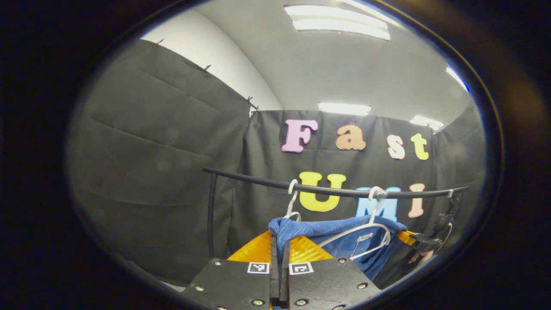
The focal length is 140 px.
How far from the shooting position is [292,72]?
1.907 meters

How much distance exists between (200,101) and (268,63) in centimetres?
162.6

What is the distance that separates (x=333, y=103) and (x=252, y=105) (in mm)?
2134

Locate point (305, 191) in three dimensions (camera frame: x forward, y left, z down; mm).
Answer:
(303, -68, 89)

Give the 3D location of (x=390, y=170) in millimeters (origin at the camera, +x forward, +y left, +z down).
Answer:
(767, -866, 116)

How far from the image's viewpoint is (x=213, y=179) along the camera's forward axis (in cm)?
41.0

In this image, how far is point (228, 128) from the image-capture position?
1.077m

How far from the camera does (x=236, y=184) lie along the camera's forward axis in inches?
40.73

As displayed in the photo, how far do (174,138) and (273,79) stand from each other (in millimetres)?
2216

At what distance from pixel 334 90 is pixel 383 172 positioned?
2157 millimetres

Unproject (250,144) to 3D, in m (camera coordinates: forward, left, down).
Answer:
(1.158, 0.218, -0.129)

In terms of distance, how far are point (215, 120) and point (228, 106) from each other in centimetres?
22.1

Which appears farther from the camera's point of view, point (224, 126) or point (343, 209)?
point (224, 126)

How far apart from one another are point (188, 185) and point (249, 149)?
59.4 cm

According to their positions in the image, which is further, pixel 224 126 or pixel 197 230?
pixel 224 126

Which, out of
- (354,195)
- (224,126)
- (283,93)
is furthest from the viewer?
(283,93)

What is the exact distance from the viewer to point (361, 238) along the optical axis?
16.3 centimetres

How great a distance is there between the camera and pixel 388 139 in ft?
2.812

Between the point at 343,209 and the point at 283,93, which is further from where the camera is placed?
the point at 283,93

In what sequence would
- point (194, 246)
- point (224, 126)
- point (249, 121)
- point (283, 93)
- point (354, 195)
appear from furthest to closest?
point (283, 93) → point (249, 121) → point (224, 126) → point (194, 246) → point (354, 195)

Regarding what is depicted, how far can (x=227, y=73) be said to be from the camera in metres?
1.164

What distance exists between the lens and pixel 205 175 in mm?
841

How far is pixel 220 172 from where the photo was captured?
0.400 meters
